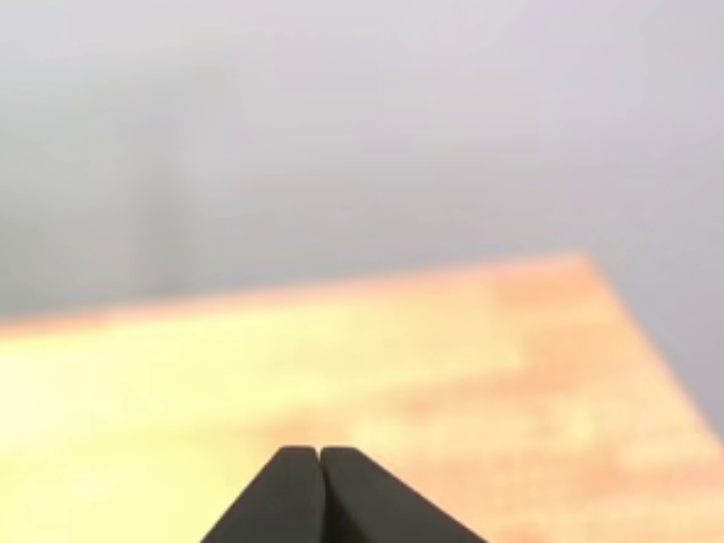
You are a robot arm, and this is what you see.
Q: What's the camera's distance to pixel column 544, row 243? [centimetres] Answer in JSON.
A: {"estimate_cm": 123.2}
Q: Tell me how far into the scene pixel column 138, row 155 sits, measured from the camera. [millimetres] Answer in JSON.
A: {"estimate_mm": 1051}
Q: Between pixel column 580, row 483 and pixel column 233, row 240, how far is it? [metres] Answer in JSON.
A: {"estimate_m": 0.756}
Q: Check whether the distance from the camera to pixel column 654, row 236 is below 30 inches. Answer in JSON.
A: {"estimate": false}
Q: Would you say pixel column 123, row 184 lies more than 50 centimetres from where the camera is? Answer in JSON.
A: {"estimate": true}
